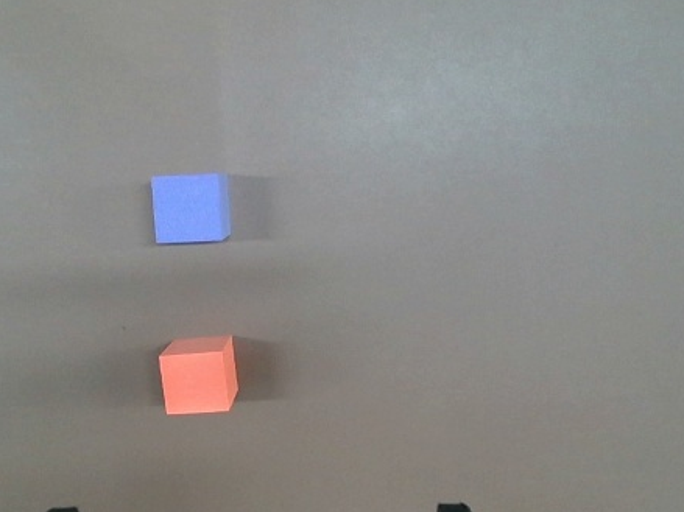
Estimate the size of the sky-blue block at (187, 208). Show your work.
Real size: about 6.6 cm
Endpoints: (152, 210), (227, 207)
Size in pixels = sqrt((227 - 152)^2 + (210 - 207)^2) = 75 px
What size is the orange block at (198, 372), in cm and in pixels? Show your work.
Real size: about 7.5 cm
Endpoints: (196, 338), (201, 412)
Size in pixels = sqrt((201 - 196)^2 + (412 - 338)^2) = 74 px
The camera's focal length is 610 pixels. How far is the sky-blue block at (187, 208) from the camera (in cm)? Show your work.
Depth = focal length * real size / size in pixels = 610 * 6.6 / 75 = 53.7 cm
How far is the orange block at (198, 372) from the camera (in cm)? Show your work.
Depth = focal length * real size / size in pixels = 610 * 7.5 / 74 = 61.8 cm
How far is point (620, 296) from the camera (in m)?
0.600
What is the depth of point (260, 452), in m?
0.655
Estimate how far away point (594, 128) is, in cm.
56.8
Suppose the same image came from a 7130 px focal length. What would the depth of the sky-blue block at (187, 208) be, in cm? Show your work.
Depth = focal length * real size / size in pixels = 7130 * 6.6 / 75 = 627.4 cm
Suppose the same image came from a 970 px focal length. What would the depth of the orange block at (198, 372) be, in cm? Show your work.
Depth = focal length * real size / size in pixels = 970 * 7.5 / 74 = 98.3 cm
